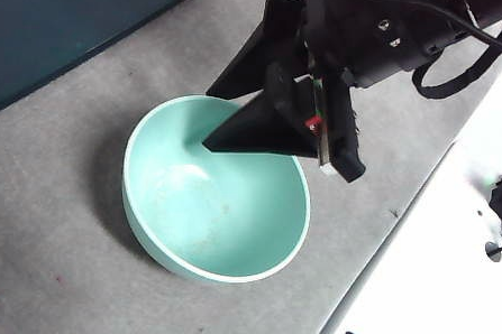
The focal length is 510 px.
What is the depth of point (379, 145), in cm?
45.2
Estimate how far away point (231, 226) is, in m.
0.352
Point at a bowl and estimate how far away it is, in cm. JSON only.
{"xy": [220, 217], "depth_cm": 35.5}
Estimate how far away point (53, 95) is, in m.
0.338
